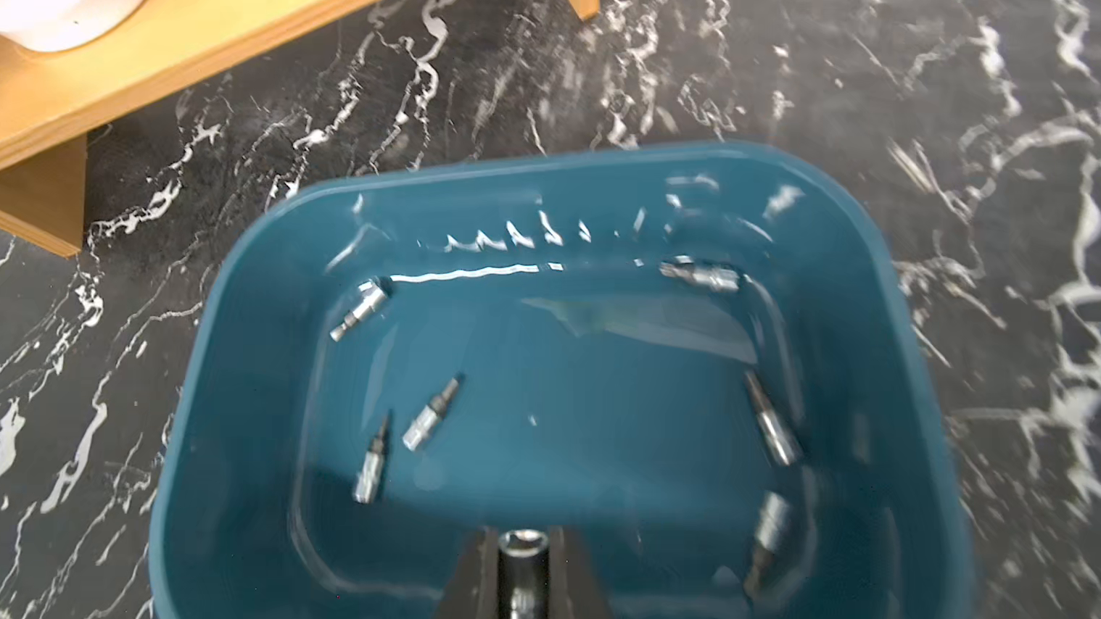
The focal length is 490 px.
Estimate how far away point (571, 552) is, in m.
0.078
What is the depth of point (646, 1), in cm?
30.5
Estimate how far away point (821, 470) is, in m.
0.184
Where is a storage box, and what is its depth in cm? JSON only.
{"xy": [264, 323], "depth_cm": 21.6}
